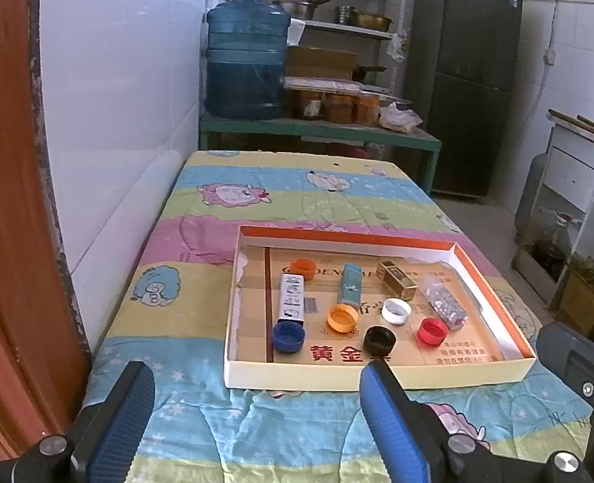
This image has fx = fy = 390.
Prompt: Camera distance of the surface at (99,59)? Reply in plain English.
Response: I'd estimate 0.292 meters.

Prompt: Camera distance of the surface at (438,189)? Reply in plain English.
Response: I'd estimate 2.330 meters.

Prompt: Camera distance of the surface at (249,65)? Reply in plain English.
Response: I'd estimate 1.125 meters.

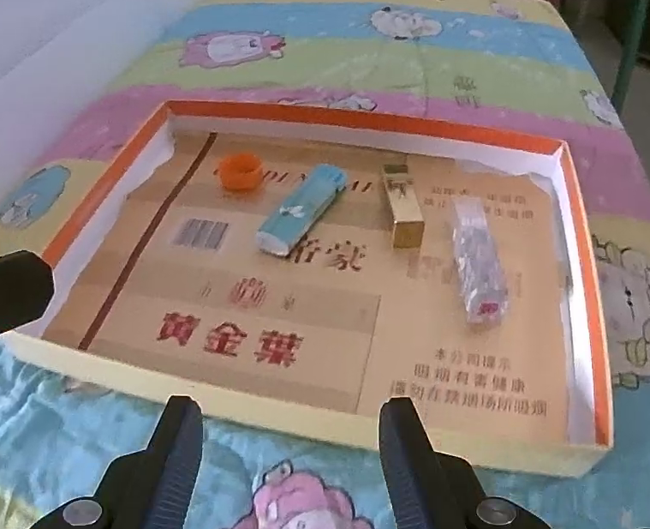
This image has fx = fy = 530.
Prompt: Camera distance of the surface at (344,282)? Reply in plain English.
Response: I'd estimate 0.289 meters.

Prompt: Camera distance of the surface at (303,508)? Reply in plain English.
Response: I'd estimate 0.204 meters.

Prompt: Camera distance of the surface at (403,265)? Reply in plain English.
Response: I'd estimate 0.297 meters.

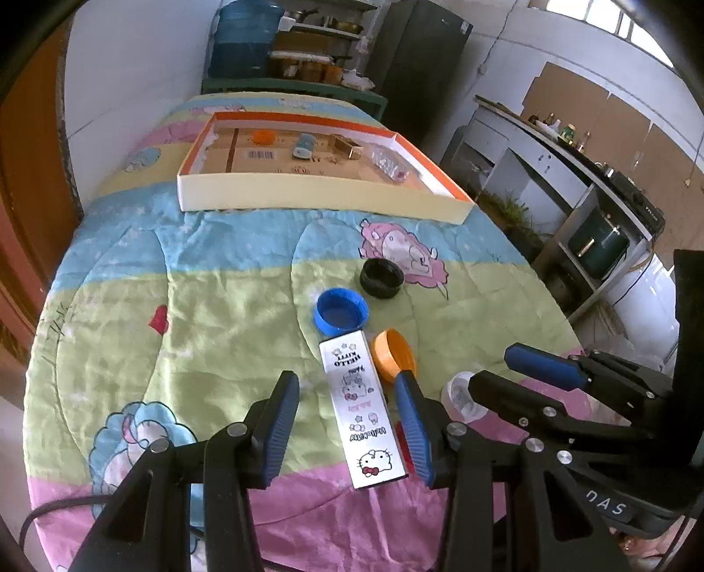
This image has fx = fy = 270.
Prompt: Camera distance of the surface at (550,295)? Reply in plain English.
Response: I'd estimate 0.270 meters.

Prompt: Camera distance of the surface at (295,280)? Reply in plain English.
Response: I'd estimate 0.170 meters.

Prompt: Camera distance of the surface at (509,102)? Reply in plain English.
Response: I'd estimate 1.299 meters.

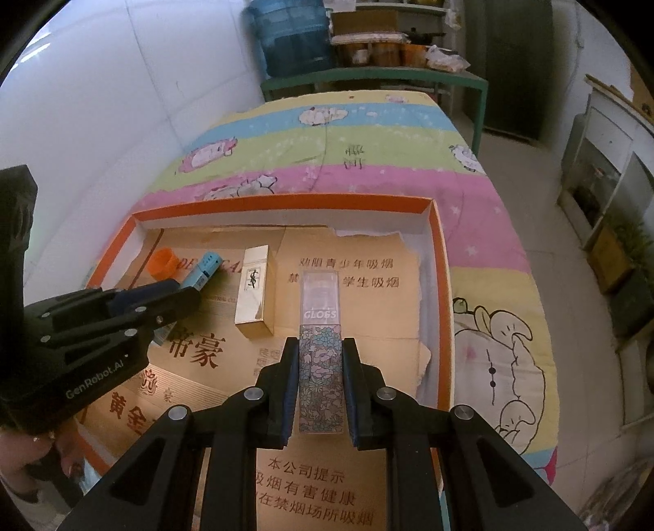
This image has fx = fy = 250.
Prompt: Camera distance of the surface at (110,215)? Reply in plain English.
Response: I'd estimate 0.282 meters.

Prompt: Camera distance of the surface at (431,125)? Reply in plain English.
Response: I'd estimate 0.298 meters.

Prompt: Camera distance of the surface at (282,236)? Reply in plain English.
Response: I'd estimate 0.192 meters.

